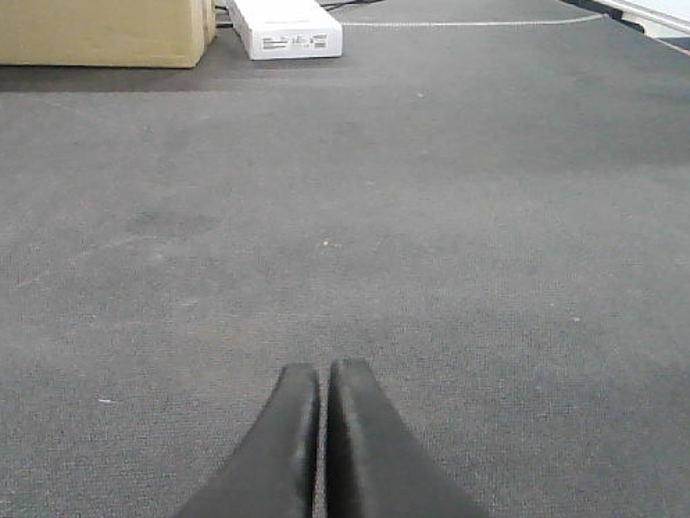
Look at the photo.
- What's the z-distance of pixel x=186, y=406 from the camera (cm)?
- It's 35.6cm away.
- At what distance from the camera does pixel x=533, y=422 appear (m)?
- About 0.353m from the camera.
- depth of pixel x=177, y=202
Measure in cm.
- 57.4cm.
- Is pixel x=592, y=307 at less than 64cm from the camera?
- yes
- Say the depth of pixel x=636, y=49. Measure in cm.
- 110.8cm from the camera.
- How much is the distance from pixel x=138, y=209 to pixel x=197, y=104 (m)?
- Straight line: 0.295m.
